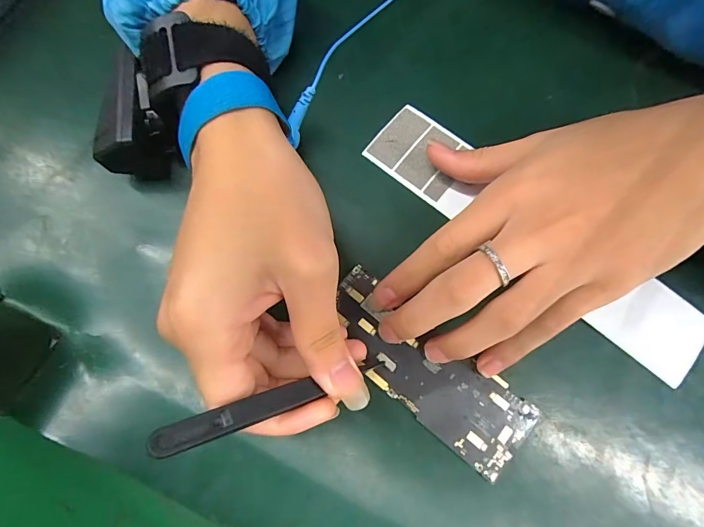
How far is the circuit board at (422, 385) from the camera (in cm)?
21.3
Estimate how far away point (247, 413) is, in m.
0.165
